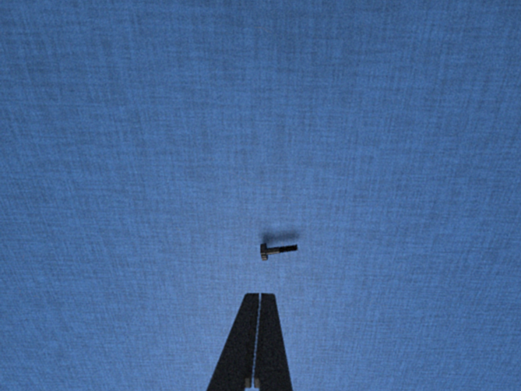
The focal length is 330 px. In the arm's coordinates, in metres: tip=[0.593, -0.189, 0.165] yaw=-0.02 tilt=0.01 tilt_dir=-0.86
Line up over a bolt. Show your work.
Bolt: pixel (275, 250)
Spot straight below the gripper: (268, 202)
Gap right in the picture: about 0.004 m
Gap up in the picture: about -0.028 m
Picture right, in the arm's axes = (cos(yaw), sin(yaw)) = (cos(-0.02), sin(-0.02)) = (1.000, -0.020)
Picture up, in the arm's axes = (-sin(yaw), cos(yaw)) = (0.020, 1.000)
Move = gap right * picture right + gap up * picture up = 0.004 * (1.000, -0.020) + (-0.028) * (0.020, 1.000) = (0.003, -0.028) m
New position = tip + move = (0.593, -0.189) + (0.003, -0.028) = (0.596, -0.217) m
Distance to move = sqrt(0.003^2 + (-0.028)^2) = 0.028 m
Lined up to begin with (within 0.02 m)? 0.028 >= 0.02, so no
